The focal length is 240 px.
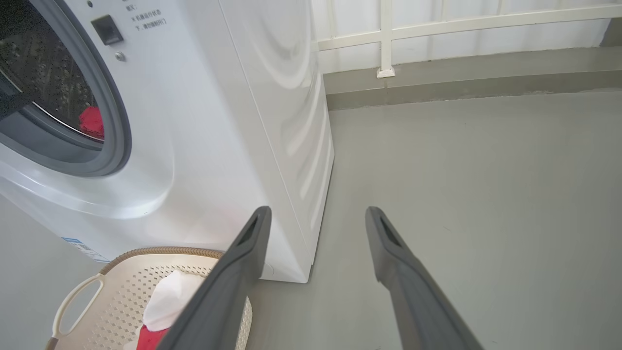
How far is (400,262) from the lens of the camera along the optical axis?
76 millimetres

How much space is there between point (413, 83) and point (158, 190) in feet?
3.266

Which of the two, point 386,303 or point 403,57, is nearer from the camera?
point 386,303

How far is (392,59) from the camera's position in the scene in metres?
1.152

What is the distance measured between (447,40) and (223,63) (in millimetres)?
1236

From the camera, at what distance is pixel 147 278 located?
50.0 centimetres

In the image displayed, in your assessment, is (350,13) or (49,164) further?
(350,13)

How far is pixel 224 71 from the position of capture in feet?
0.725

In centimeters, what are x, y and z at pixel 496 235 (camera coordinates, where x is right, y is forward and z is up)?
(39.6, 50.2, -8.6)

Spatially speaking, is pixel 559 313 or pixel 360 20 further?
pixel 360 20

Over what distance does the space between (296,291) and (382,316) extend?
0.579 ft

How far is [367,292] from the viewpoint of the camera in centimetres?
47.1

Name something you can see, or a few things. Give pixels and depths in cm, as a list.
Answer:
- white railing [384, 39]: 97.9 cm

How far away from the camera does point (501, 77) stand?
864 mm

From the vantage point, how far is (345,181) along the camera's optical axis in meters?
0.733

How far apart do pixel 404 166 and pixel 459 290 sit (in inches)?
15.65

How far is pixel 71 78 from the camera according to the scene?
554mm

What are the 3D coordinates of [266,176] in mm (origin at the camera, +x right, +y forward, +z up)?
(-58, 304, 24)
